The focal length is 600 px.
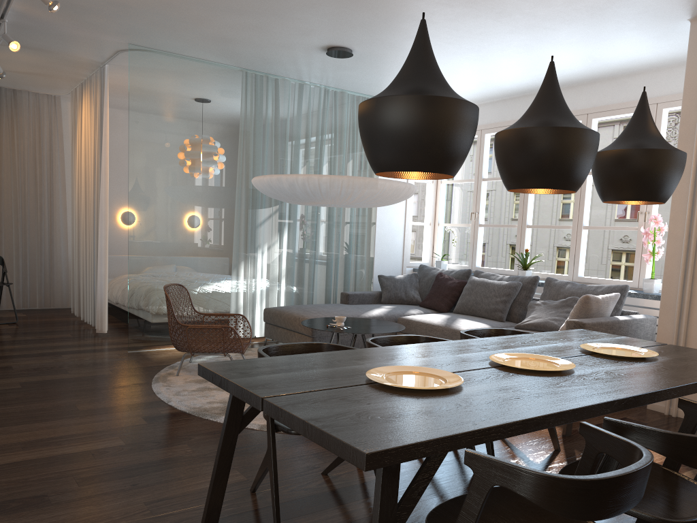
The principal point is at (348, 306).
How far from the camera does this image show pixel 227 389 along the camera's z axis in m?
2.10

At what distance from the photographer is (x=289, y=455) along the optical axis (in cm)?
324

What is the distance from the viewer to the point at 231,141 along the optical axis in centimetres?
601

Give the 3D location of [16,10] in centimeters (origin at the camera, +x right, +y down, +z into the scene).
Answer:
(-255, -228, 463)

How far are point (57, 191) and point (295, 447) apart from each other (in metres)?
6.08

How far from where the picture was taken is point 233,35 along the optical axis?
196 inches

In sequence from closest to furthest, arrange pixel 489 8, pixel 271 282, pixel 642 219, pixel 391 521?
pixel 391 521 → pixel 489 8 → pixel 642 219 → pixel 271 282

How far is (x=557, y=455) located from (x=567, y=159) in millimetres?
1849

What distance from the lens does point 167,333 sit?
587 centimetres

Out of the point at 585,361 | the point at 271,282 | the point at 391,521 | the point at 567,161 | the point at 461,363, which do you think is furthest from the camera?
the point at 271,282

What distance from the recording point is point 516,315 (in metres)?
5.77

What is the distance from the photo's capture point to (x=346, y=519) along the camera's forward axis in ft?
8.38

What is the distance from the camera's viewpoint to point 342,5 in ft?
13.8

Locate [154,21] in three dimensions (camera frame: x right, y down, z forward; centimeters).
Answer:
(-153, -224, 473)

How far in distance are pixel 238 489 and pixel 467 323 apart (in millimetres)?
3277

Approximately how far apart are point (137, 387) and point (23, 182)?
182 inches

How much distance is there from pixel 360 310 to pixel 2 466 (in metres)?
3.71

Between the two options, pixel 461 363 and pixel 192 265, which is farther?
pixel 192 265

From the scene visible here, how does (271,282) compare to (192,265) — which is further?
(271,282)

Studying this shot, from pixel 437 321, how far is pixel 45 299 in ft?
17.5

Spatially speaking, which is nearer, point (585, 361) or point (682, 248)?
point (585, 361)

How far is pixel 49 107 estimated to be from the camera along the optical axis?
7.67m

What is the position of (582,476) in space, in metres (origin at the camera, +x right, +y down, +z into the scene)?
(0.54, 0.39, 1.39)
